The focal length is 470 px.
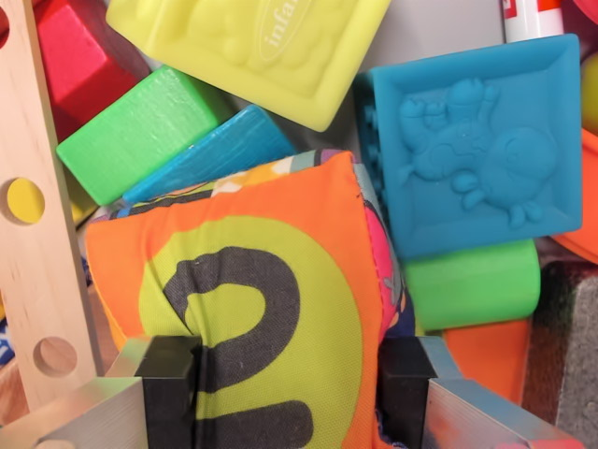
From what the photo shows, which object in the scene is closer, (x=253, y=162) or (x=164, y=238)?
(x=164, y=238)

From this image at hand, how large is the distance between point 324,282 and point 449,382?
32 millimetres

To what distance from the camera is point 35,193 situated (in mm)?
153

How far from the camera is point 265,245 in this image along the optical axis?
10.5 cm

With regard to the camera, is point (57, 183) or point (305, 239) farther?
point (57, 183)

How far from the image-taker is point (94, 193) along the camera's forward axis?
0.467ft

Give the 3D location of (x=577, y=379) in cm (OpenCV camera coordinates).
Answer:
(8.9, 5.0, 15.6)

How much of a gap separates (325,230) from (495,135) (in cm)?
6.2

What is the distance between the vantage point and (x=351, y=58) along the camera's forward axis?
13.3 centimetres

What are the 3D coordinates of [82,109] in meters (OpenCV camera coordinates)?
(-0.070, -0.036, 0.150)

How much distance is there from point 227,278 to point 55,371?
0.296 feet

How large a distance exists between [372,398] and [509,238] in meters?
0.070

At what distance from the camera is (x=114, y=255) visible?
0.110 metres

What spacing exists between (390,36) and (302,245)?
0.106 meters

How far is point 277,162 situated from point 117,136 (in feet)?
0.177

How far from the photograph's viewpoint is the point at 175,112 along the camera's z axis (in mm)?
137

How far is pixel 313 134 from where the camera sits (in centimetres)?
18.2

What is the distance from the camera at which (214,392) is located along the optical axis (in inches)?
3.96

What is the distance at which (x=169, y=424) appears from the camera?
9.4 cm

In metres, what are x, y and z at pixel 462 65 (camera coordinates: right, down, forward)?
(0.042, -0.042, 0.126)

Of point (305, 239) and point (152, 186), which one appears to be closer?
point (305, 239)
